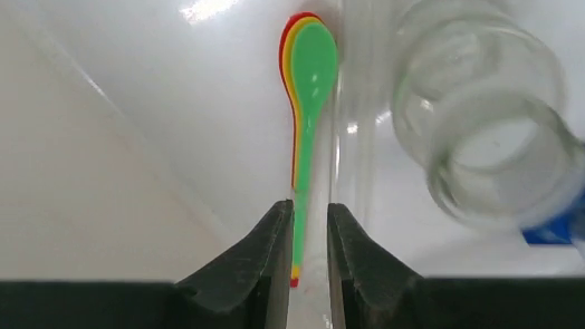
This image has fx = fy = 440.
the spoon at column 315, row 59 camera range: 6 in
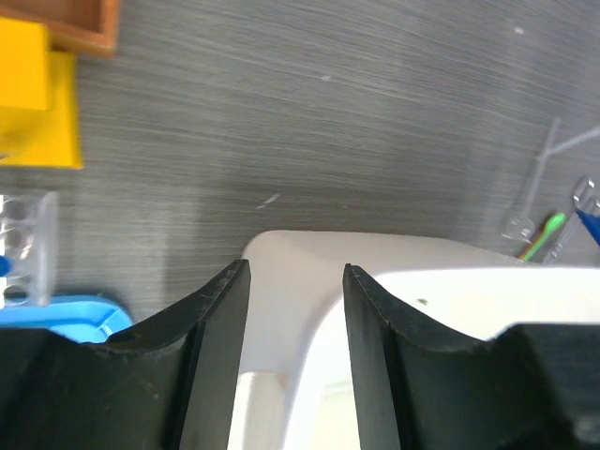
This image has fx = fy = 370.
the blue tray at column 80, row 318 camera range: 11 in
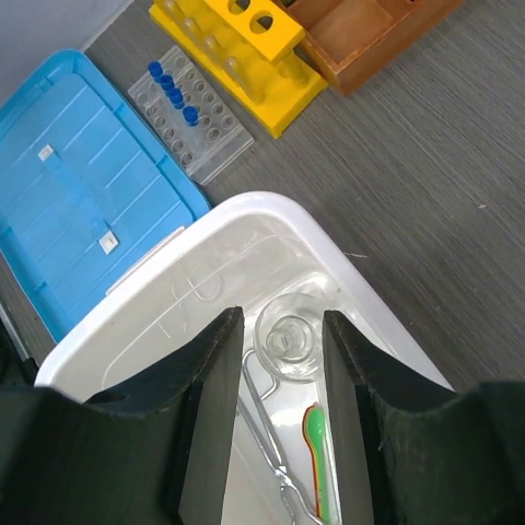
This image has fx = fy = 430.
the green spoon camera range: 16 in
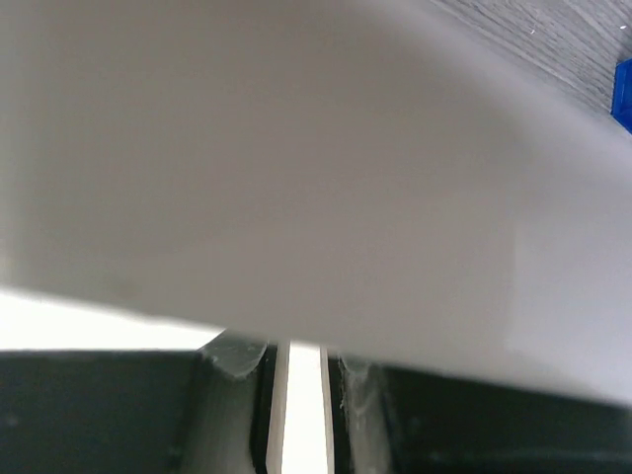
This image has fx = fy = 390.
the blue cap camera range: 9 in
